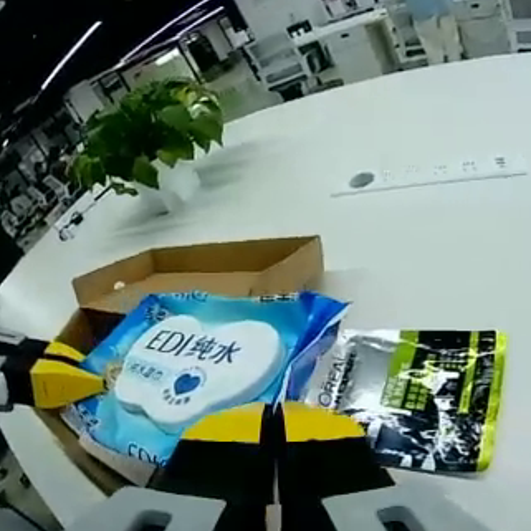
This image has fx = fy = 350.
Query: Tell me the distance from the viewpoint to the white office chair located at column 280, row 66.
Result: 3.034 metres
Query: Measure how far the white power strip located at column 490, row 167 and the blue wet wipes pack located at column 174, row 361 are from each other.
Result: 0.442 metres
